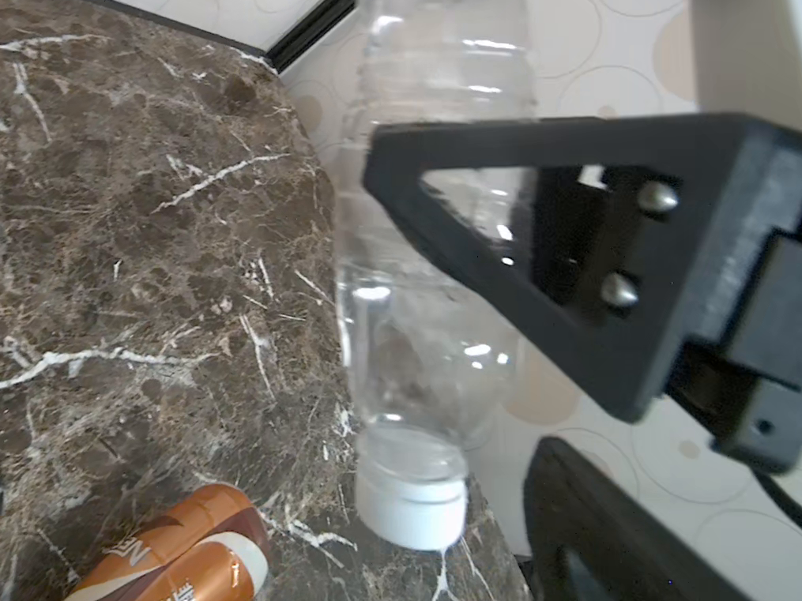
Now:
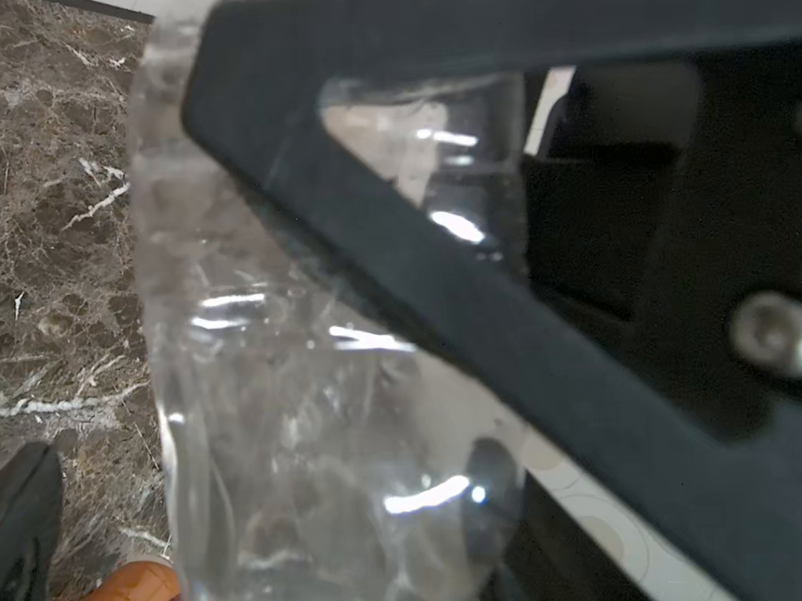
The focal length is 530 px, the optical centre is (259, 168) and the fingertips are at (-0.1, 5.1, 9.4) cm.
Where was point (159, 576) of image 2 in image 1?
[230, 494]
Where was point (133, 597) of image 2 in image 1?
[209, 507]
